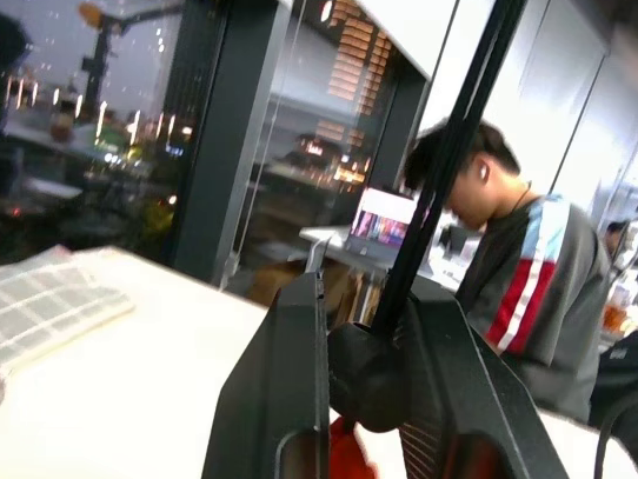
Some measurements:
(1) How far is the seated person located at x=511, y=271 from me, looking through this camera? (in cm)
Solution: About 94.1 centimetres
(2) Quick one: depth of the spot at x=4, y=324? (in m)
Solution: About 0.430 metres
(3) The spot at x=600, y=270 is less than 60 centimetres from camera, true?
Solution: No
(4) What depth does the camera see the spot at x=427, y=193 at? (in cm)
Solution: About 8.5 centimetres
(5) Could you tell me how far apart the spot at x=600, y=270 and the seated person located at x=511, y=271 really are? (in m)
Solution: About 0.177 metres
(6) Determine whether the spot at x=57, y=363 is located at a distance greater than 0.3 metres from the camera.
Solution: Yes
